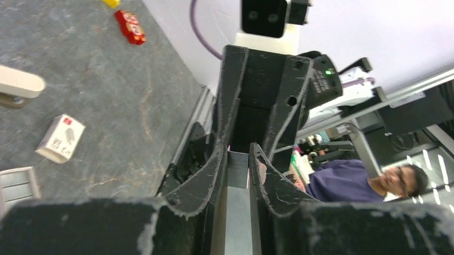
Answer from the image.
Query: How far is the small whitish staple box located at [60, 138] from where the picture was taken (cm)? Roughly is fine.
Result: Roughly 31 cm from the viewpoint.
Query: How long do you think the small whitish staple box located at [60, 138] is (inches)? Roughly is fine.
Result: It measures roughly 2 in.
